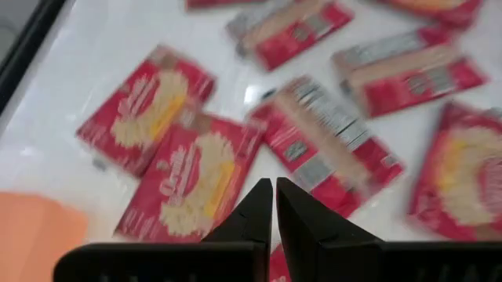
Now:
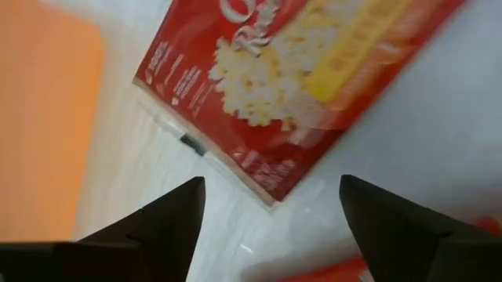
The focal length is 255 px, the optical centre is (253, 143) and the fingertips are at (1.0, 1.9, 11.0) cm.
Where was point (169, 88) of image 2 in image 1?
[137, 231]
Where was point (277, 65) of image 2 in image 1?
[189, 207]
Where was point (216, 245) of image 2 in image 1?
out of view
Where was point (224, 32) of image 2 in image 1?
[163, 199]
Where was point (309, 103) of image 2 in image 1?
[206, 219]
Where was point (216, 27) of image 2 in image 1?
[159, 198]
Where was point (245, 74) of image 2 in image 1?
[176, 214]
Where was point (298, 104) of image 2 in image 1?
[202, 221]
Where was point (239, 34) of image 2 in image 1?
[170, 199]
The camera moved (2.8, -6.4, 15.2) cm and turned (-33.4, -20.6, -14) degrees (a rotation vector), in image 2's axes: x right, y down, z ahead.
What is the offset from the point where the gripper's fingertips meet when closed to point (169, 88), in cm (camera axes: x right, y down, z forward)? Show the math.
Same point in image 1: (137, 231)
Lens distortion: small
Corrected for the turn = (137, 231) rotated by (33.4, 20.6, 14) degrees = (239, 59)
Parallax in x = 239 - 169 = 70 px
Pixels from centre = 239 - 253 = -14 px
Depth = (focal length * move right - pixels from centre * move ahead) / parallax = (255 * 2.8 - (-14) * 15.2) / 70 = (714 - (-212.8)) / 70 = 926.8 / 70 = 13.2 cm
Right of the camera = (x - centre x) * depth / focal length = (169 - 253) * 13.2 / 255 = -4.3 cm
Down from the camera = (y - centre y) * depth / focal length = (88 - 143) * 13.2 / 255 = -2.8 cm
Offset = (right, down, depth) - fingertips = (-4.3, -2.8, 13.2) - (1.0, 1.9, 11.0) = (-5.3, -4.7, 2.2) cm
Between the fingers? no
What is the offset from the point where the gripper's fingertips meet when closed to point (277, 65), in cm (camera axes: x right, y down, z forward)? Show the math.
Same point in image 1: (189, 207)
Lens distortion: small, but the parallax is too slight for a reliable depth
Depth ~ 10.6 cm
Right of the camera = (x - centre x) * depth / focal length = (277 - 253) * 10.6 / 255 = 1.0 cm
Down from the camera = (y - centre y) * depth / focal length = (65 - 143) * 10.6 / 255 = -3.2 cm
Offset = (right, down, depth) - fingertips = (1.0, -3.2, 10.6) - (1.0, 1.9, 11.0) = (0.0, -5.1, -0.4) cm
Between the fingers? no
